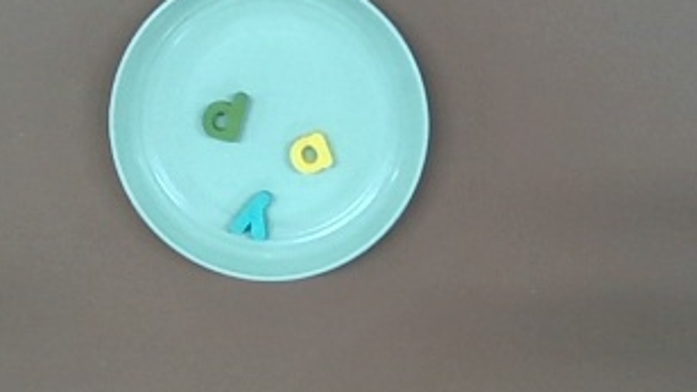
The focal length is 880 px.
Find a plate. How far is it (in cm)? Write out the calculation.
Location: (329, 125)
Edge pixels: (109, 123), (428, 123)
Size in the image = 428 - 109 = 319 px
Actual size ~ 19.9 cm
Depth = focal length * actual size / size in the image = 880 * 19.9 / 319 = 54.9 cm
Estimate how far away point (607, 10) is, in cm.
54.6
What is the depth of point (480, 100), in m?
0.56
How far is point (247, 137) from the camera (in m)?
0.57
